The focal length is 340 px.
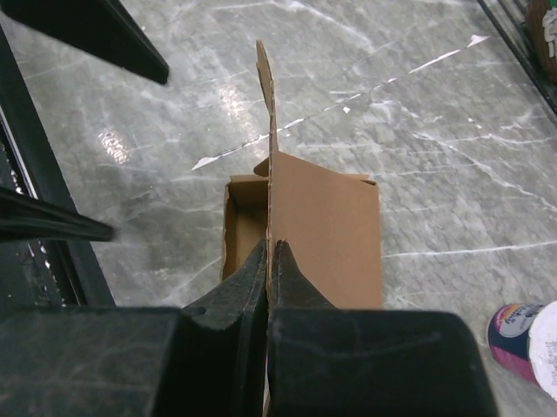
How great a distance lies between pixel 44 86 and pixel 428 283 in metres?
0.387

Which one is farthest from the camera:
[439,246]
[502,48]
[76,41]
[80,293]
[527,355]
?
[502,48]

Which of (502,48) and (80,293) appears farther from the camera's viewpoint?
(502,48)

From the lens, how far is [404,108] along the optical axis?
12.85 inches

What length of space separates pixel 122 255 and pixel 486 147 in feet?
1.131

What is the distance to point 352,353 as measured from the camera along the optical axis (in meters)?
0.031

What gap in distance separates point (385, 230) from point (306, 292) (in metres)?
0.230

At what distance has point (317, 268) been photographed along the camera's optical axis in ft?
0.634

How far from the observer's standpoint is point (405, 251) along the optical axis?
0.300 metres

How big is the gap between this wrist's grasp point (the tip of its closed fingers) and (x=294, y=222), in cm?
3.8

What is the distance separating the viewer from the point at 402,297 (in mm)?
292

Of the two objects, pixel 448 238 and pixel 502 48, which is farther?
pixel 502 48

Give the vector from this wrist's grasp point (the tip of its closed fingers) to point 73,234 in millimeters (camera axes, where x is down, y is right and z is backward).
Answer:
(-7, -80, 12)

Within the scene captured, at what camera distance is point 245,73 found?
32.3cm

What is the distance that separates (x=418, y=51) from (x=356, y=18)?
0.070 metres

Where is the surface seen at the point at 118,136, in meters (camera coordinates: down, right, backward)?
(-0.062, -0.148, -0.304)

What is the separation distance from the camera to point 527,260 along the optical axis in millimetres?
306

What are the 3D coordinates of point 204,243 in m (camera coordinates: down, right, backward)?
(0.032, -0.069, -0.290)

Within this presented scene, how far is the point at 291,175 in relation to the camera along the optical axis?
18.6 centimetres

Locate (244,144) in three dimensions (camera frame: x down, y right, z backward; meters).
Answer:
(-0.056, -0.037, -0.309)

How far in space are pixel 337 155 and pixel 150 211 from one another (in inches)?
6.75

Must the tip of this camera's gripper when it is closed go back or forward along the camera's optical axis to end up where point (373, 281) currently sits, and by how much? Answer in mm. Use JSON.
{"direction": "forward", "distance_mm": 81}

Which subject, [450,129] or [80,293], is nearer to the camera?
[80,293]

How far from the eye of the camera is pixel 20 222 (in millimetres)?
120

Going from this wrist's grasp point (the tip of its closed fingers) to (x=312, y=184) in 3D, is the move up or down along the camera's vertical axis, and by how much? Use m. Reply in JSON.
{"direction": "up", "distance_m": 0.031}

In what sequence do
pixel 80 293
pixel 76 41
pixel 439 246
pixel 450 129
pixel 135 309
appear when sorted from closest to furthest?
pixel 135 309
pixel 76 41
pixel 80 293
pixel 439 246
pixel 450 129

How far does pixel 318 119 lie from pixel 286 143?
0.038 meters
